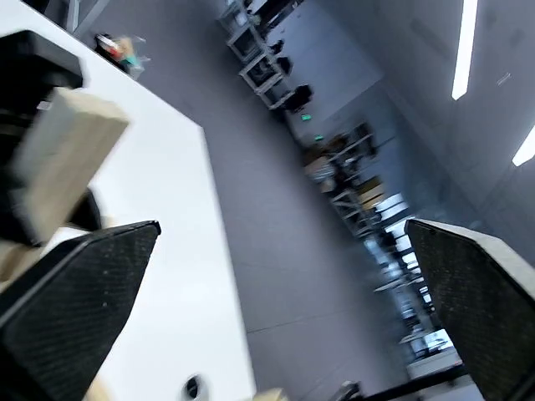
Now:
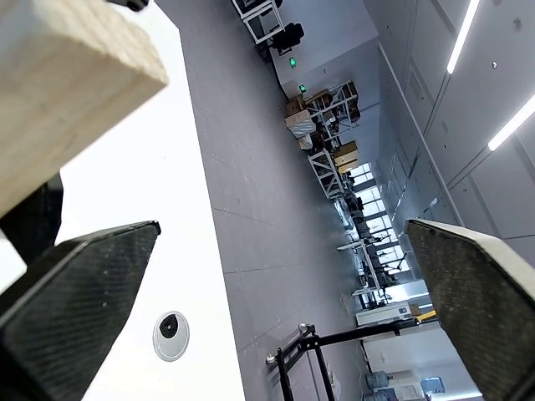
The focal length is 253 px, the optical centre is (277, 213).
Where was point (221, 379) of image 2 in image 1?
out of view
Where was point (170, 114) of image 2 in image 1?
[193, 195]
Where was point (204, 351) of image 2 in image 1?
out of view
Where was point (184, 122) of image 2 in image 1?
[205, 198]
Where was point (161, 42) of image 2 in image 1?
[183, 140]
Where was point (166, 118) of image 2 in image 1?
[190, 199]
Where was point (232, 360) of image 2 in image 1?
out of view
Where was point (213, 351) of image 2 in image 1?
out of view
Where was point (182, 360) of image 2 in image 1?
out of view
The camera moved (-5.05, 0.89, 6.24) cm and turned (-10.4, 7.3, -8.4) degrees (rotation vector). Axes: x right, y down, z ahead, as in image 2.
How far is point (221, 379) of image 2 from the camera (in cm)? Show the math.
In image 1: out of view, so can't triangulate
Estimated depth ≈ 38.5 cm
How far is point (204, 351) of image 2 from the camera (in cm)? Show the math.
In image 1: out of view, so can't triangulate
Estimated depth ≈ 37.4 cm
